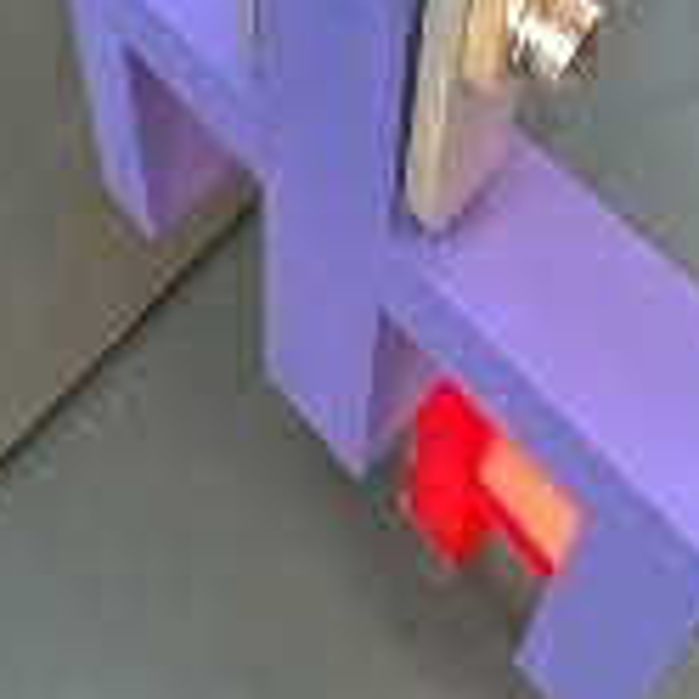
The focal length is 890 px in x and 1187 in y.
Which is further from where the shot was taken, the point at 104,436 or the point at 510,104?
the point at 104,436

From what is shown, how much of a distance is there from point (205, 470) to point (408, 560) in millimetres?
97

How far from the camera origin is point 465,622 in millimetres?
383

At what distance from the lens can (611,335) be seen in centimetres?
14.8

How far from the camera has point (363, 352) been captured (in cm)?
18.1

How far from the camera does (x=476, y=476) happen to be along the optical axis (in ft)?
1.133

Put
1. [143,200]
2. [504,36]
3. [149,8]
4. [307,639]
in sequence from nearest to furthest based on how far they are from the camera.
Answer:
[504,36], [149,8], [143,200], [307,639]

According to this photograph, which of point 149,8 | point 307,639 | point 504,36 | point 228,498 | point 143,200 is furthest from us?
point 228,498

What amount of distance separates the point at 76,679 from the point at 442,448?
165 mm

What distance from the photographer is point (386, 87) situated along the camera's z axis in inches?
5.29

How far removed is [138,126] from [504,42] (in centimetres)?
12.2

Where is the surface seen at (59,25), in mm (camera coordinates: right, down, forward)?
(-134, -112, 395)

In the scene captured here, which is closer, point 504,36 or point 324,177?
point 504,36

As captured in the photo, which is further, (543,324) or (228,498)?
(228,498)

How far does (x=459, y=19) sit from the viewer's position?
0.116m

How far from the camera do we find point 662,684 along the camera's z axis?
0.376m

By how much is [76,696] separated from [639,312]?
0.286 metres

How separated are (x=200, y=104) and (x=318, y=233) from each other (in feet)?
0.114

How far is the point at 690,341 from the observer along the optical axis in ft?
0.486

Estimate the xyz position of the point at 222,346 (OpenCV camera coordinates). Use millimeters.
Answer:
(-63, -1, 435)

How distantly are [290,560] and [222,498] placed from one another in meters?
0.038

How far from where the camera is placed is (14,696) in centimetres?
35.9

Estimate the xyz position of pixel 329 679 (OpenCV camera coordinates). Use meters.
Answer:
(-0.008, 0.101, 0.370)
